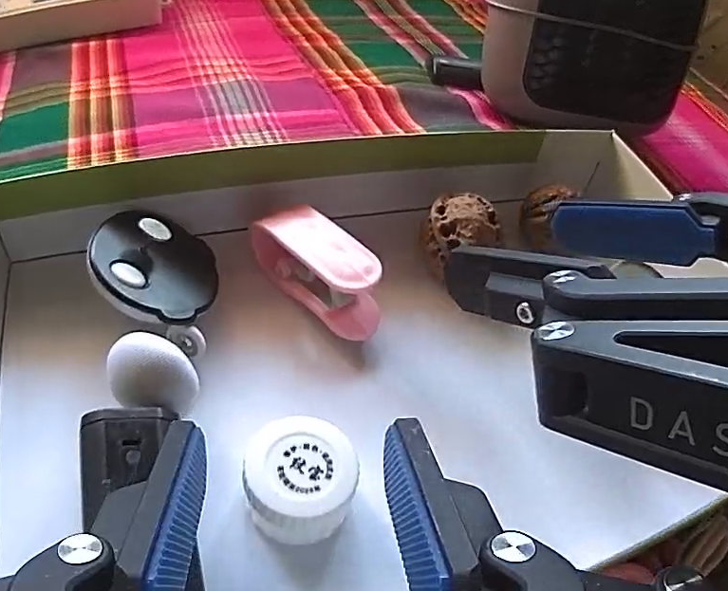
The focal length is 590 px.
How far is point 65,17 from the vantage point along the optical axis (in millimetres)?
280

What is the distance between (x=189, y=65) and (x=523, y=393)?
0.23 meters

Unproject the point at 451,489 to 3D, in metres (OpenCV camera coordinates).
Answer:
(0.016, 0.033, 0.097)

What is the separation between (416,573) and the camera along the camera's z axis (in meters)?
0.09

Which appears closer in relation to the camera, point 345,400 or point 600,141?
point 345,400

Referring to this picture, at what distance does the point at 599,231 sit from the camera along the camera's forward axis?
17.4cm

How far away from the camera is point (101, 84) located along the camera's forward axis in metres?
0.26

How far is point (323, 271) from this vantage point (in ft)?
0.52

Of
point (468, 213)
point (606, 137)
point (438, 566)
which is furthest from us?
point (606, 137)

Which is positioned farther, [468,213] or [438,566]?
[468,213]

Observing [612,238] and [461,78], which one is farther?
[461,78]

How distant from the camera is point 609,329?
0.312ft

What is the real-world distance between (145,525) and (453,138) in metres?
0.16

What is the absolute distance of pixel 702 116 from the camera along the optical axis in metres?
0.35

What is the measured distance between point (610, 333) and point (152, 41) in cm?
29.6

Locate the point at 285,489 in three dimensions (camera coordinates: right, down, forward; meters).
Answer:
(-0.016, 0.042, 0.122)

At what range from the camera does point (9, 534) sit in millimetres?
116

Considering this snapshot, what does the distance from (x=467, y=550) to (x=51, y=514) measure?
103mm

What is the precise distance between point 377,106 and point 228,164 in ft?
0.39

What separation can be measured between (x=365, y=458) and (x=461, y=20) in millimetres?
334

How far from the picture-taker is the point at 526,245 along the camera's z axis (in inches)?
8.43

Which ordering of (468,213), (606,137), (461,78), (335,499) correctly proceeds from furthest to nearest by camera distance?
(461,78)
(606,137)
(468,213)
(335,499)

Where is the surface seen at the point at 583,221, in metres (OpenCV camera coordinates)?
(0.071, -0.023, 0.178)
